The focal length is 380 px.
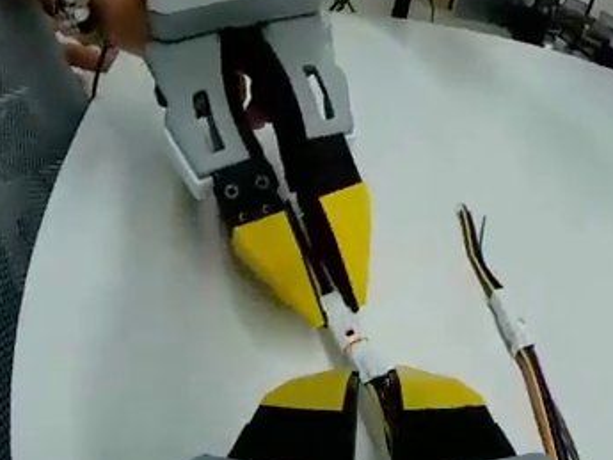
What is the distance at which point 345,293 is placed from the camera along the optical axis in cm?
15.1

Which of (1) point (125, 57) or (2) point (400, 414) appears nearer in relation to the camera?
(2) point (400, 414)

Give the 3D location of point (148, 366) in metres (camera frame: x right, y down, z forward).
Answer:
(-0.067, 0.057, 0.140)

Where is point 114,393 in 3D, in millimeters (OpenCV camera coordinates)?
(-81, 67, 129)

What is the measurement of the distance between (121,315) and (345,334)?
0.100m

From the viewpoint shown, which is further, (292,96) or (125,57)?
(125,57)

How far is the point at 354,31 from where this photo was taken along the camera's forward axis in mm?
462

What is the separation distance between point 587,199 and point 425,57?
0.895 feet

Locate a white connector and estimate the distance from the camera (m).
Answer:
(510, 324), 0.158 m

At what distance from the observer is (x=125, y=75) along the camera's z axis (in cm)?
31.1

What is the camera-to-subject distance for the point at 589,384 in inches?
5.49

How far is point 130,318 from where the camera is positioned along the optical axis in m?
0.154

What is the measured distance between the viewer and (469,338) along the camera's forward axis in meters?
0.160

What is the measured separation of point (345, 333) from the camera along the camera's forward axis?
5.66 inches

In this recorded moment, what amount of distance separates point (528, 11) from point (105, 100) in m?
4.890

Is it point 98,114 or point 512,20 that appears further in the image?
point 512,20

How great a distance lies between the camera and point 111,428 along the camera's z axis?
0.391 feet

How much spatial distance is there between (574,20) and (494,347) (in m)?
5.086
